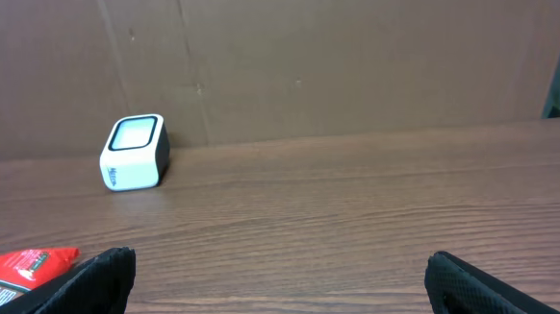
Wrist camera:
### is pixel column 342, row 228 closer than 20 cm to the camera
Answer yes or no.
No.

### Give me the range from the camera to pixel column 177, row 217. Give it in cm.
43.3

### What's the distance between pixel column 300, row 153 and pixel column 533, row 271 in cm?
36.7

### Between pixel column 533, row 271 and pixel column 300, row 153, what's closest to the camera?
pixel column 533, row 271

### what's the real distance pixel column 342, row 228 to pixel column 460, row 123
Give it in cm.
41.2

